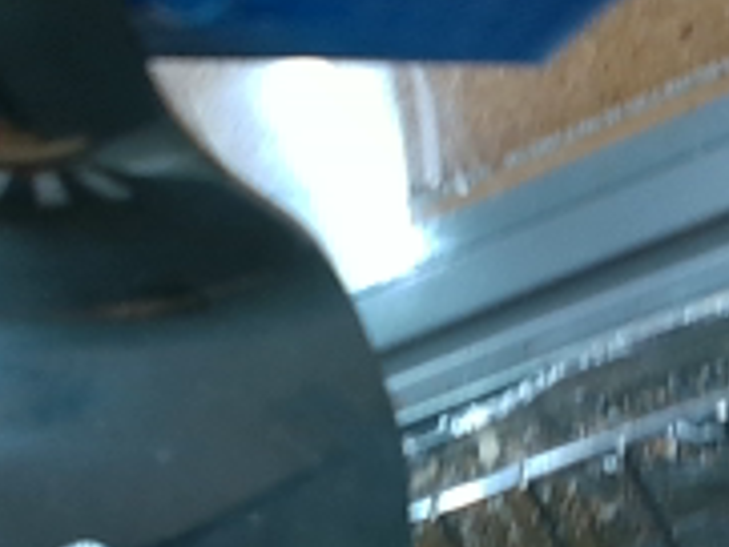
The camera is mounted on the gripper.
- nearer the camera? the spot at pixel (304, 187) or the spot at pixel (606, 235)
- The spot at pixel (606, 235)
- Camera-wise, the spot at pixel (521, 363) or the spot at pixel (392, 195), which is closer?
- The spot at pixel (521, 363)
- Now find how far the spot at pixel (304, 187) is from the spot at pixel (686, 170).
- 11.5 cm
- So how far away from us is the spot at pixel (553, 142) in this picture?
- 26.8 cm
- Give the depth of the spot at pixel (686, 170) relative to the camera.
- 26.4 cm
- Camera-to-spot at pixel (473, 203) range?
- 27.4 cm
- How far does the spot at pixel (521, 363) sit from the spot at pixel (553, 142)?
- 4.8 cm
